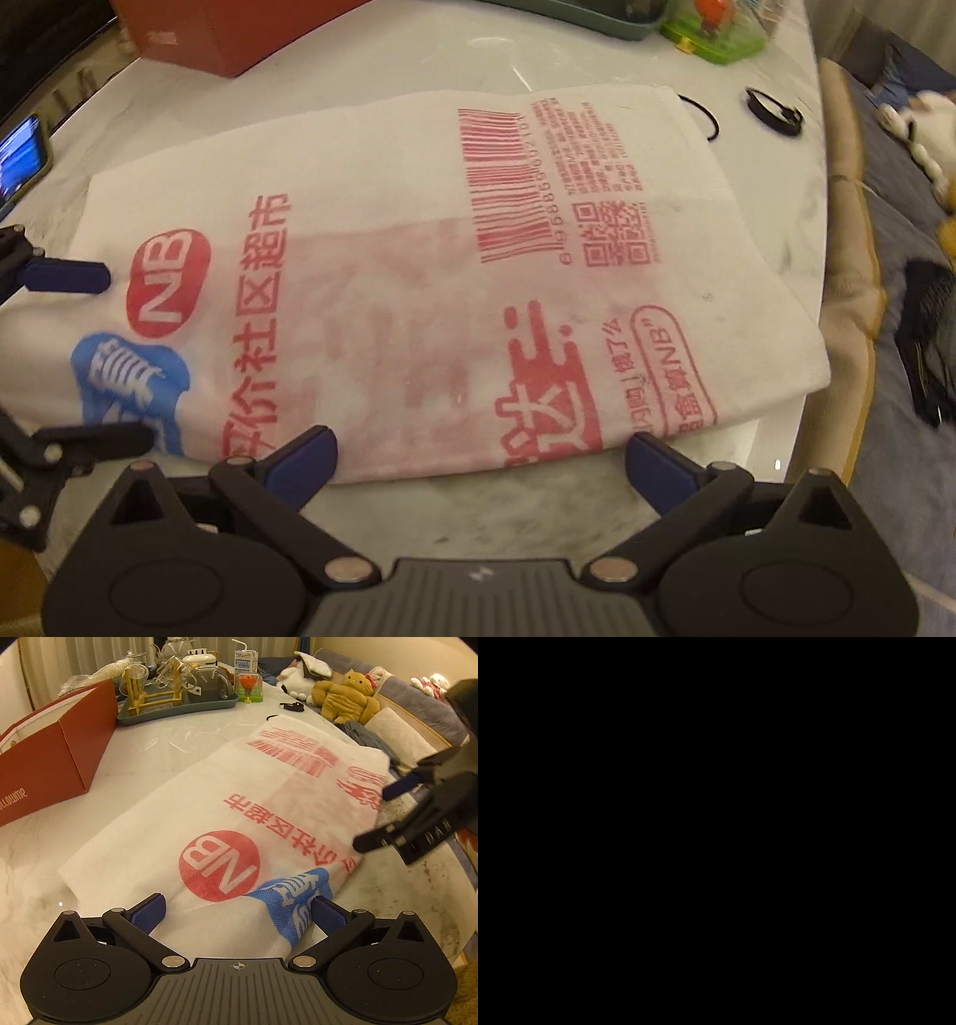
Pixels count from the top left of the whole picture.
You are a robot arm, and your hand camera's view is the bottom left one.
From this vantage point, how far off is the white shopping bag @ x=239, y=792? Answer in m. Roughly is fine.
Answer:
Roughly 0.22 meters.
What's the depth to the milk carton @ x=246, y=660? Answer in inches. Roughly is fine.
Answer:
Roughly 18 inches.
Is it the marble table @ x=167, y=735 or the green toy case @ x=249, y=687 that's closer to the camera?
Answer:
The marble table.
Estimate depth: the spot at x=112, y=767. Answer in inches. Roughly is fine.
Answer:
Roughly 10 inches.
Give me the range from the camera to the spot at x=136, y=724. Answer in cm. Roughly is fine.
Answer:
Roughly 35 centimeters.
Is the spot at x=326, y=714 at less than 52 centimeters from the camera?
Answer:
No.
